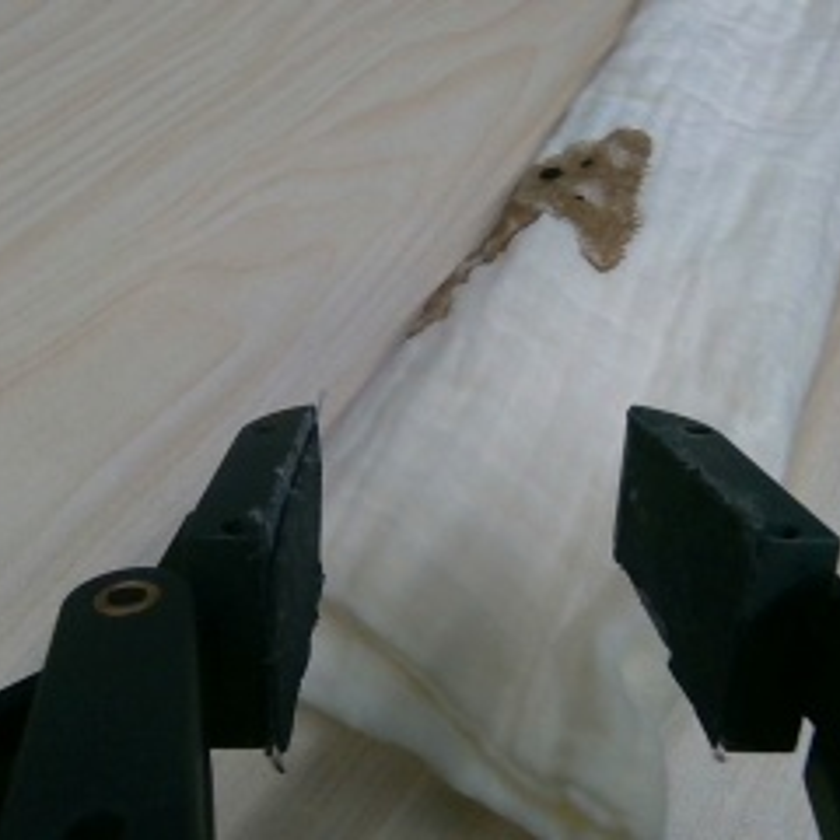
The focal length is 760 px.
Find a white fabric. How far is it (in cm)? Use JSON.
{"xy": [484, 642], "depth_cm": 13.9}
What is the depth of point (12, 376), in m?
0.16
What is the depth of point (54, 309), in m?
0.17
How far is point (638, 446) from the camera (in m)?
0.10
